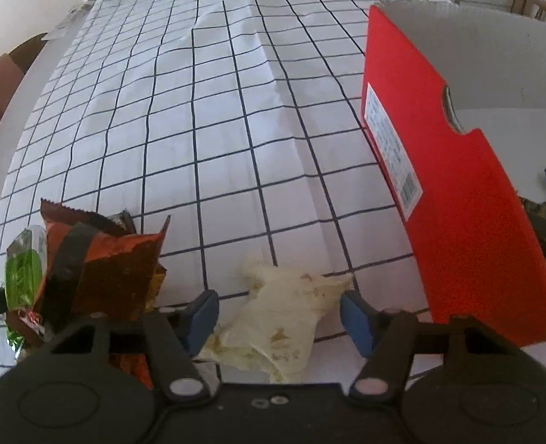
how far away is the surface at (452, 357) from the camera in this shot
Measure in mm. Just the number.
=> 60
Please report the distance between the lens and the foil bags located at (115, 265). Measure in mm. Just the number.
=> 133
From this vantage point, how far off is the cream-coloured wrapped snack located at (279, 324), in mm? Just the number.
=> 131
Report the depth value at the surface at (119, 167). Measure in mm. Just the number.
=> 259
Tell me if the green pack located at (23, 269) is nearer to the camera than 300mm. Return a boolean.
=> true
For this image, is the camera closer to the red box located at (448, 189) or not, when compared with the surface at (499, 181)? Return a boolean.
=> false
